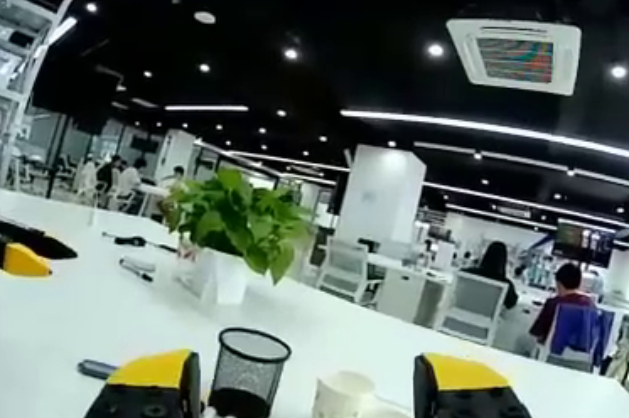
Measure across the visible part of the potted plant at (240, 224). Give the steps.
Actual size ≈ 25.6 cm
Edges: (219, 170), (260, 273)
Size in the image = √((260 - 219)² + (273 - 170)²) = 111 px
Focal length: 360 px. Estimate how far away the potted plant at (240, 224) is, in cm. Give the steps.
Distance from the camera = focal length × actual size / size in the image = 360 × 25.6 / 111 = 83.0 cm
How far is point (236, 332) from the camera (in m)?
0.43
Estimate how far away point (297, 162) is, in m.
5.16
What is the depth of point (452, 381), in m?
0.07
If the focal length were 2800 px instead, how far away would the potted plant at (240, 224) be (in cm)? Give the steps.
Distance from the camera = focal length × actual size / size in the image = 2800 × 25.6 / 111 = 645.8 cm
